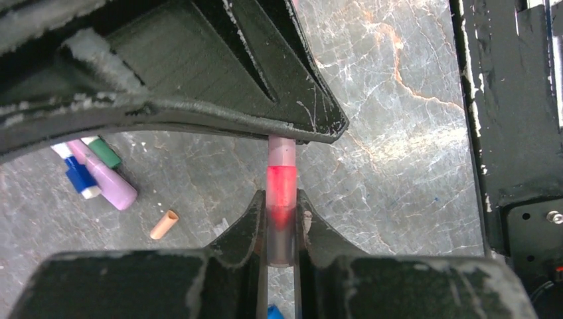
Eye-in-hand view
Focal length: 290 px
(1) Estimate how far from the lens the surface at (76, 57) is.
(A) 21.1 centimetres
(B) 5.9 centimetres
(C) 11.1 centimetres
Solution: (B)
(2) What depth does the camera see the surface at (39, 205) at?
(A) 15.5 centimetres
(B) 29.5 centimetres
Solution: (B)
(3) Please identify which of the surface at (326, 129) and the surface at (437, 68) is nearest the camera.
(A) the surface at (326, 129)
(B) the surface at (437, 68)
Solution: (A)
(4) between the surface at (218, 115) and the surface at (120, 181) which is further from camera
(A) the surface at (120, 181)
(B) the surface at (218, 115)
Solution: (A)
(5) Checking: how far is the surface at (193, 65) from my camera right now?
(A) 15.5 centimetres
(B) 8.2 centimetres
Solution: (B)
